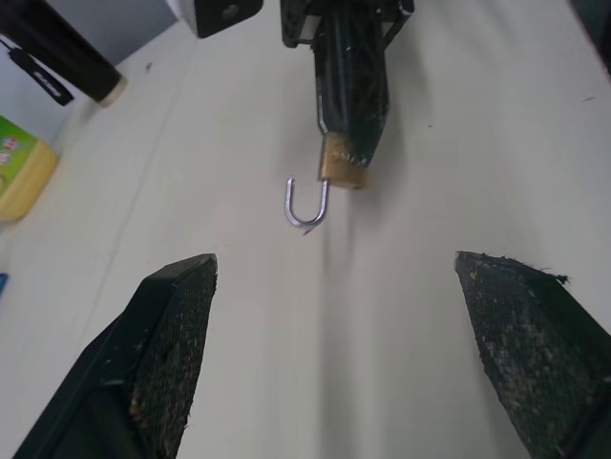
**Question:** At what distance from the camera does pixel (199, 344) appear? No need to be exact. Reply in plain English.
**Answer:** Pixel (199, 344) lies at roughly 3 in from the camera.

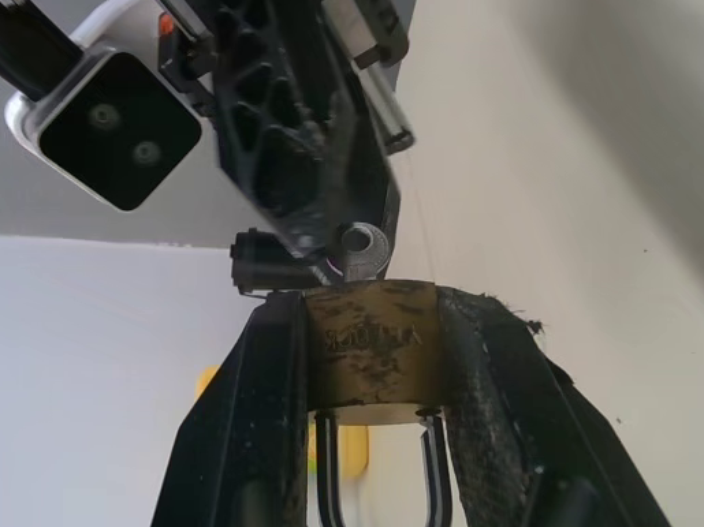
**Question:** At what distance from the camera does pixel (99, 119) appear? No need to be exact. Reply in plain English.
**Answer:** Pixel (99, 119) lies at roughly 6 in from the camera.

